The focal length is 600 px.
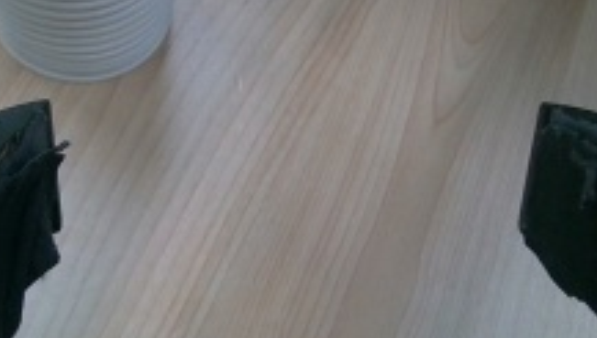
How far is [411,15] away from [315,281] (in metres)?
0.129

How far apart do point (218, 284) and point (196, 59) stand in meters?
0.090

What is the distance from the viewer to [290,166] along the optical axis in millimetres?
231

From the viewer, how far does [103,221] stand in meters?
0.206

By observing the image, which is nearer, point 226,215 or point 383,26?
point 226,215

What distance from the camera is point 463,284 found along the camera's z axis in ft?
0.760

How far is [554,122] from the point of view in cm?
9.3

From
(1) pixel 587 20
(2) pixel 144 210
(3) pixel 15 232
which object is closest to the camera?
(3) pixel 15 232

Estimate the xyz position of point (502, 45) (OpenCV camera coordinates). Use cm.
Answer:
(9.1, -5.6, 27.7)

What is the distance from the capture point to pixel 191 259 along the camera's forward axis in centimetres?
20.9

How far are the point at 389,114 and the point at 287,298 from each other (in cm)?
8.7

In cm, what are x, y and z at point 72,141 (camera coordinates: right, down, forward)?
(-8.4, -1.0, 21.3)

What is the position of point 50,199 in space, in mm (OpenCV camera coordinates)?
(-38, 5, 88)

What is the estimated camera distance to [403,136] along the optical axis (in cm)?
24.8

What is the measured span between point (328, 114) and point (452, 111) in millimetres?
54

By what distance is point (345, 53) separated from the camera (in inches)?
10.06

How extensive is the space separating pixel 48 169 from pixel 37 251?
0.040ft

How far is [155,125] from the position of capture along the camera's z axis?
0.223 meters

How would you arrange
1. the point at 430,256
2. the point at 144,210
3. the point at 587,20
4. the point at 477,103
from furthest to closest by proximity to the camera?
the point at 587,20, the point at 477,103, the point at 430,256, the point at 144,210

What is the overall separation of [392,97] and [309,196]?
0.192ft

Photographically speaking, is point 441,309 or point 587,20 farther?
point 587,20

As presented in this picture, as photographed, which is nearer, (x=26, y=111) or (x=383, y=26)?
(x=26, y=111)

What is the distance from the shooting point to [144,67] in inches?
9.09
